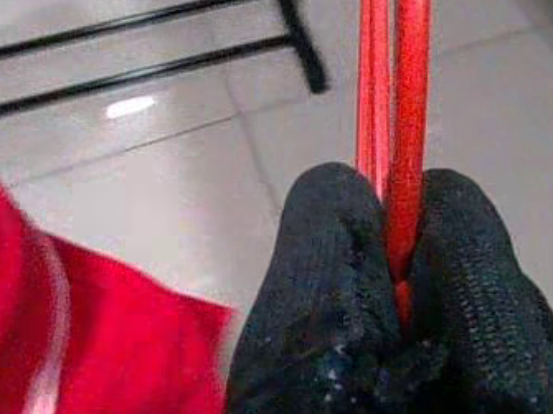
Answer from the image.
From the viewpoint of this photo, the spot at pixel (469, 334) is 61 mm away.
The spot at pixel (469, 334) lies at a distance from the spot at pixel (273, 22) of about 1099 mm.
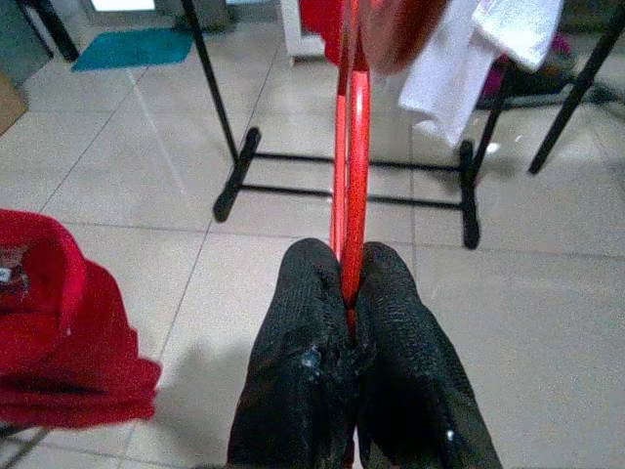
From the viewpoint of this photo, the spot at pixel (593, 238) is 875 mm away.
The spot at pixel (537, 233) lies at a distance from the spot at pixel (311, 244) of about 963 mm.
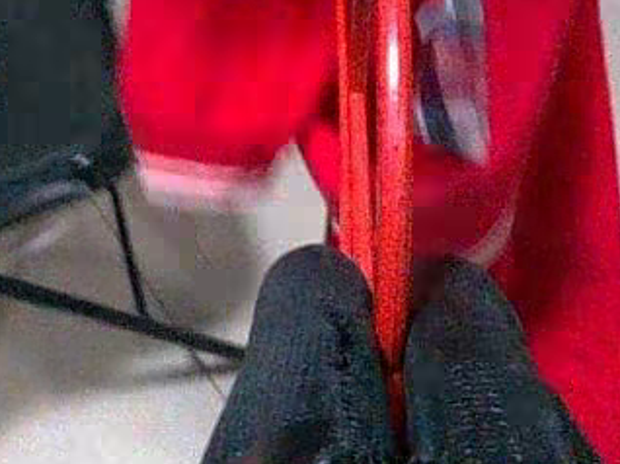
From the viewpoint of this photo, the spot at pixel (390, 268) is 76 mm away.
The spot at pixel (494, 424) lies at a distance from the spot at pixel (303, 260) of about 29 mm.
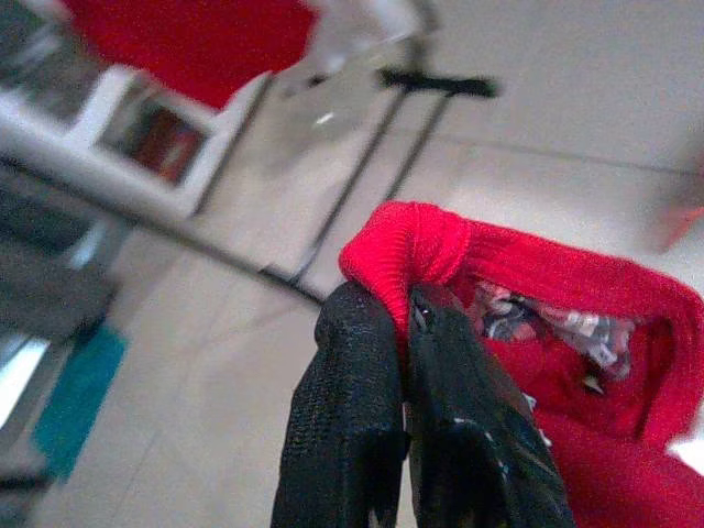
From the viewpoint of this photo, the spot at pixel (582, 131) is 905 mm away.
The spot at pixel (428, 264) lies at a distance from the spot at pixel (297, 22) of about 813 mm.
